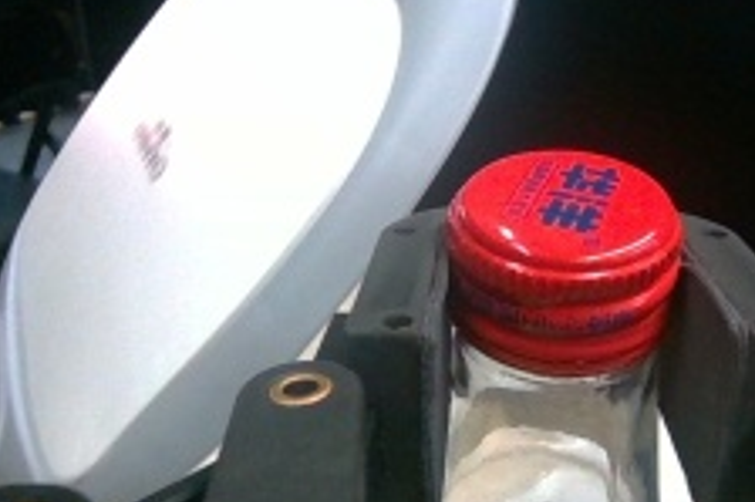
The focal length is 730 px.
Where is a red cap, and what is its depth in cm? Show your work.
Position in the image: (561, 220)
Opposite edges: (453, 262), (675, 262)
Size in the image = 675 - 453 = 222 px
Physical size ≈ 2.8 cm
Distance from the camera = focal length * physical size / size in the image = 730 * 2.8 / 222 = 9.2 cm
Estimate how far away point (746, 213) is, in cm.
128.1
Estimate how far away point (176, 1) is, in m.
0.262
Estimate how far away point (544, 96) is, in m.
1.313
